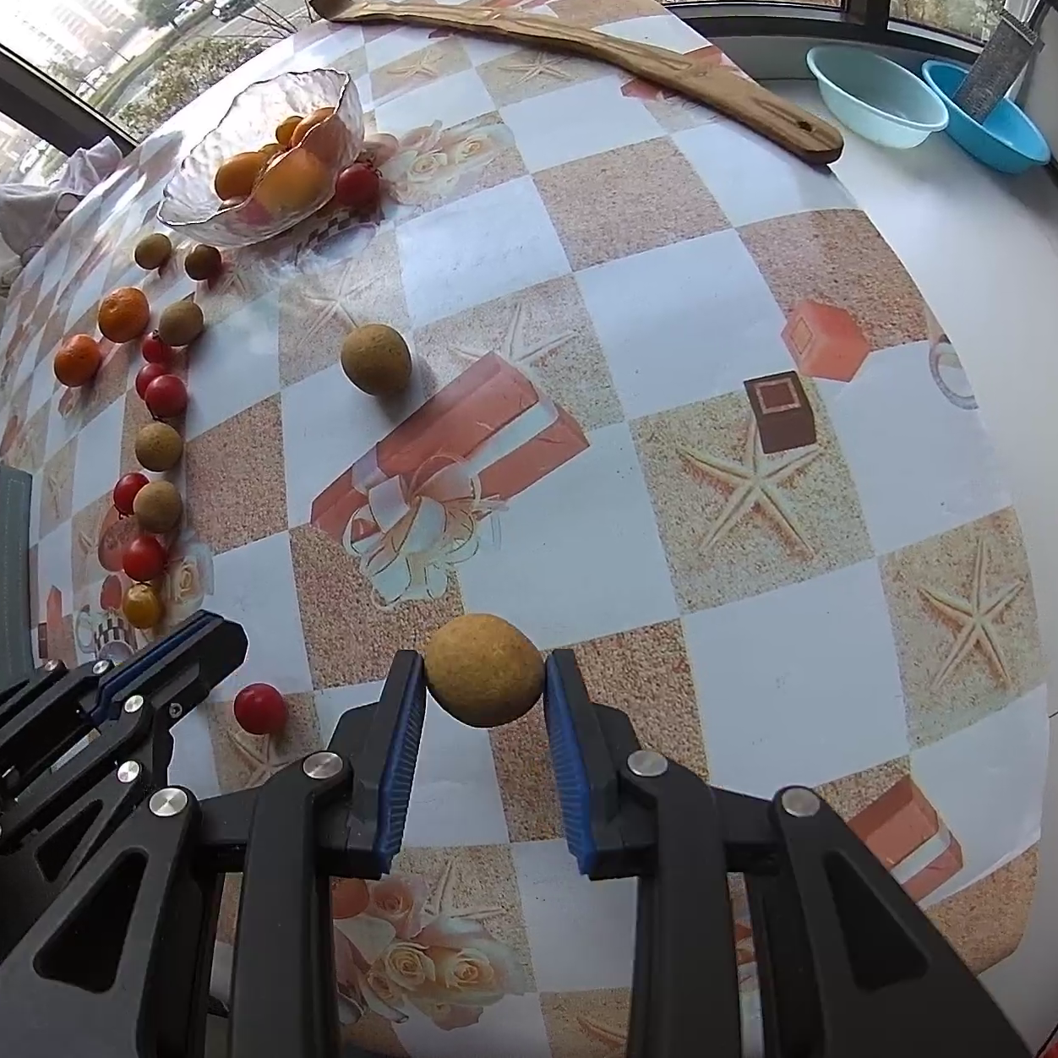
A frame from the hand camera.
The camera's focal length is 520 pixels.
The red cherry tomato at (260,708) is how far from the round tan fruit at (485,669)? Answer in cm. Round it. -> Best guess: 11 cm.
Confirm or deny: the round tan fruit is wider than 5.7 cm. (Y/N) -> N
